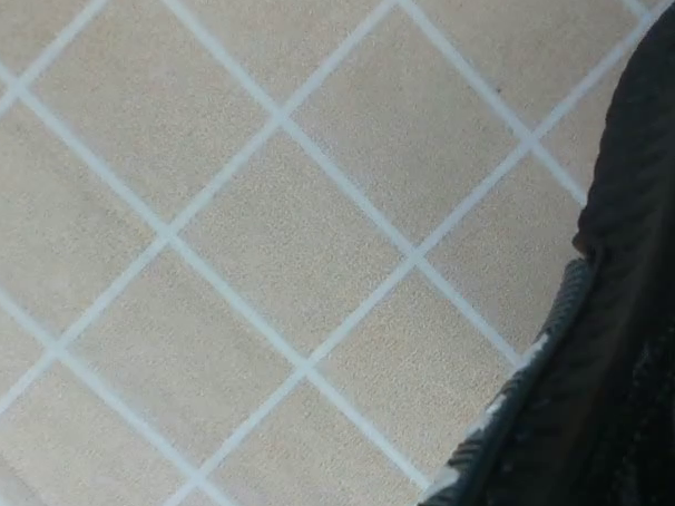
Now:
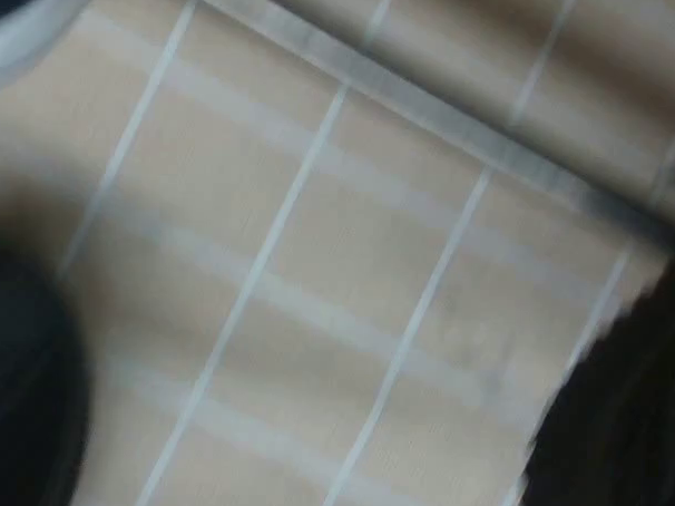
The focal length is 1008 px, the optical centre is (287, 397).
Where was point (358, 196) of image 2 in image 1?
out of view
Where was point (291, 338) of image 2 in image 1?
out of view
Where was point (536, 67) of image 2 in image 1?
out of view
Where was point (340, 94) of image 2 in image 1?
out of view
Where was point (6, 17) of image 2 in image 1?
out of view
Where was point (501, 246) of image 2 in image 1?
out of view
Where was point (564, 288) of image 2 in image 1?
out of view
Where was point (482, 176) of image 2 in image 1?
out of view
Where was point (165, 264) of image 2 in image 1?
out of view
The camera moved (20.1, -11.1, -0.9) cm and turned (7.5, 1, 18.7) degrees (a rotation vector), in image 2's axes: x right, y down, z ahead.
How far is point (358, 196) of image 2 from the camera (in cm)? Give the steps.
In image 1: out of view, so can't triangulate
Estimated depth: about 29.2 cm
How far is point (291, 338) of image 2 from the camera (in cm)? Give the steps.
In image 1: out of view, so can't triangulate
Estimated depth: about 29.0 cm
